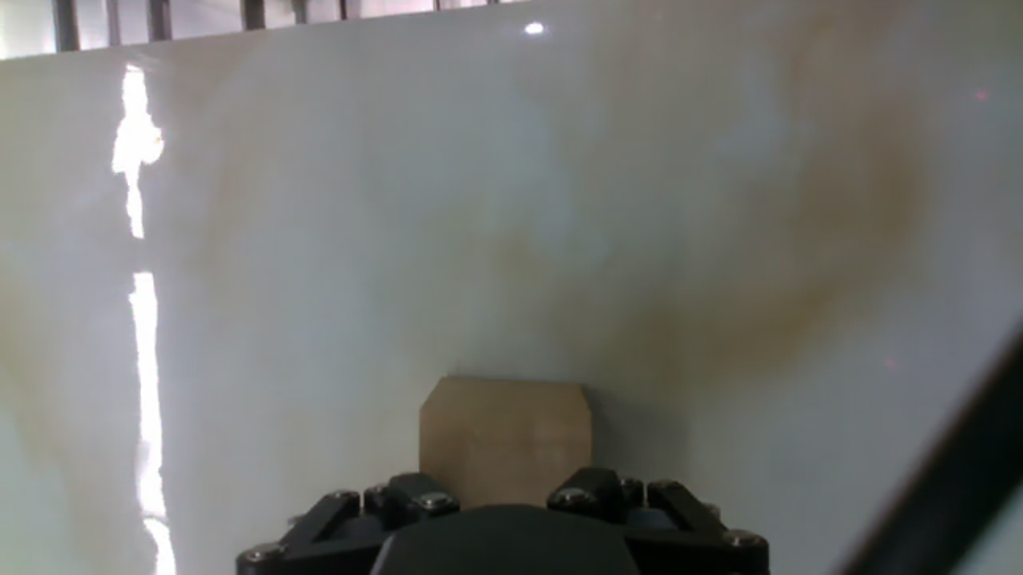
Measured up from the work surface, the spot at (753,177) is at zero millimetres.
